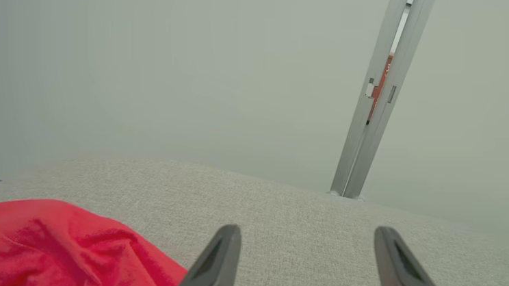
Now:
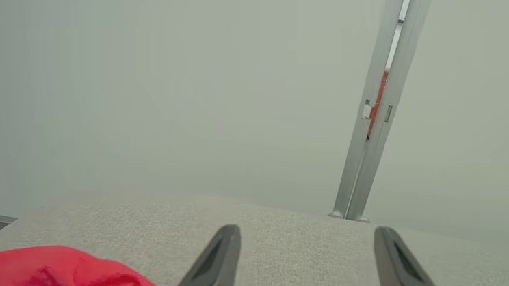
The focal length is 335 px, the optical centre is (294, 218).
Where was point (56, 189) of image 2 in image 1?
[47, 153]
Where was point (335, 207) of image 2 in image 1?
[333, 185]
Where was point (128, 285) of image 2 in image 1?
[125, 241]
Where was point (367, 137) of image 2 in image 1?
[367, 122]
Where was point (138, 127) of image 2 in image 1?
[134, 93]
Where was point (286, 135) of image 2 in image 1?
[286, 110]
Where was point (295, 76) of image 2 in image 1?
[299, 48]
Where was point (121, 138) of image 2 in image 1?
[116, 104]
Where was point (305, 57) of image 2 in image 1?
[310, 29]
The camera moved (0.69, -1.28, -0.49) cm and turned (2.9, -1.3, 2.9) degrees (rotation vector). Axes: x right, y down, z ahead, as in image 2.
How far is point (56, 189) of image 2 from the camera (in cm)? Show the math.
Match in image 1: (47, 153)
Lens distortion: small
With the camera's turn undone = (47, 153) rotated by (-2.9, 1.3, -2.9) degrees = (58, 183)
Shift in y = 183 - 189 = -6 px, too small to triangulate
Depth by eye ≈ 78.9 cm
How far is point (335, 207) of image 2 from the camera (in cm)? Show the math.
Match in image 1: (333, 185)
Lens distortion: small
With the camera's turn undone = (333, 185) rotated by (-2.9, 1.3, -2.9) degrees = (339, 200)
Shift in y = 200 - 207 = -7 px, too small to triangulate
Depth by eye ≈ 80.1 cm
